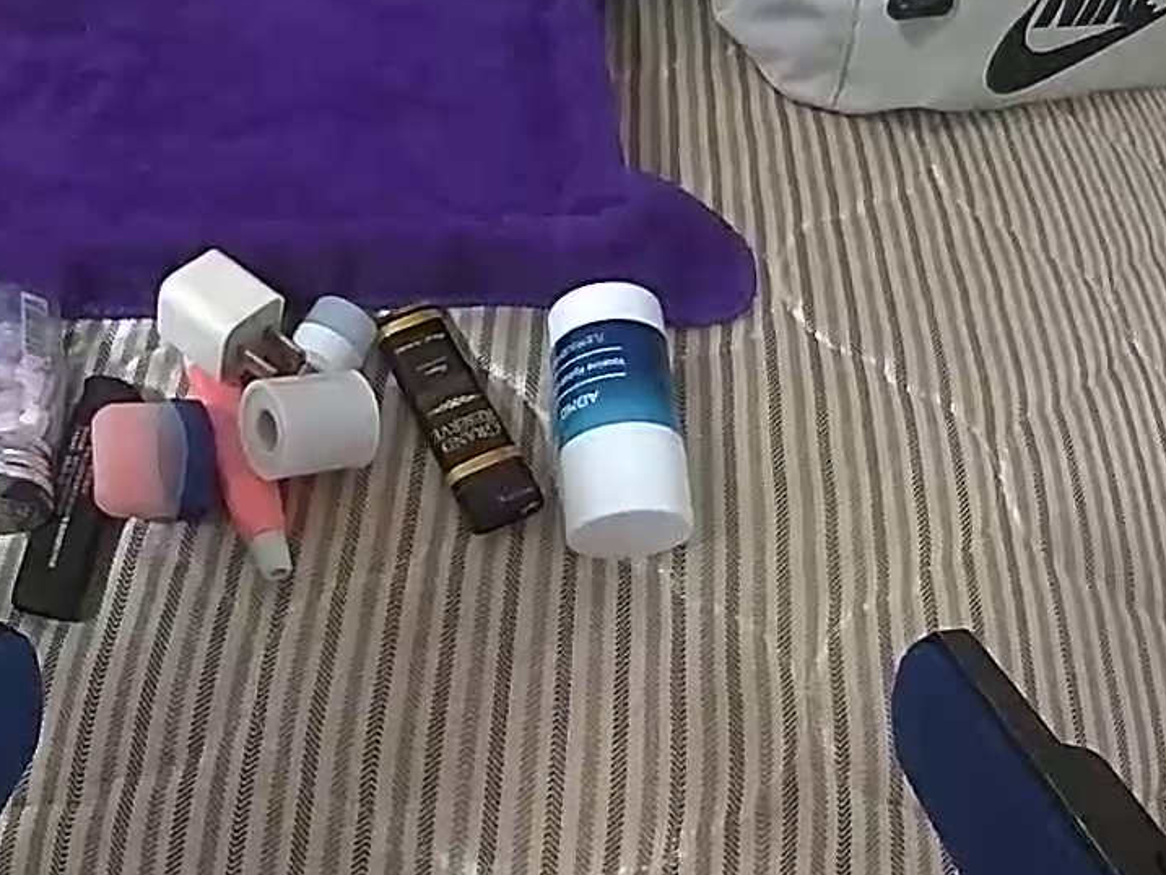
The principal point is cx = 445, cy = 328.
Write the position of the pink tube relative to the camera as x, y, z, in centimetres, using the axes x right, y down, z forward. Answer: (-6.1, 4.5, 27.8)
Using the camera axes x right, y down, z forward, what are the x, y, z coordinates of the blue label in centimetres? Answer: (3.9, 0.8, 28.0)
